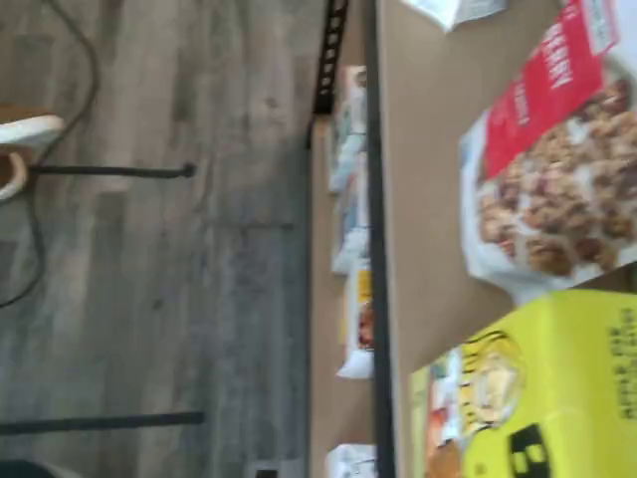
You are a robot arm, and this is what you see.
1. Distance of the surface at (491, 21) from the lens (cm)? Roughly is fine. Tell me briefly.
I'd estimate 43 cm.
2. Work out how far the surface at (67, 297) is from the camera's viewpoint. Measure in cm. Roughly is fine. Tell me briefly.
Its depth is about 107 cm.
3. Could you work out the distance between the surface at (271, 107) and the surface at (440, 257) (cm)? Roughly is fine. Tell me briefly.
Close to 98 cm.
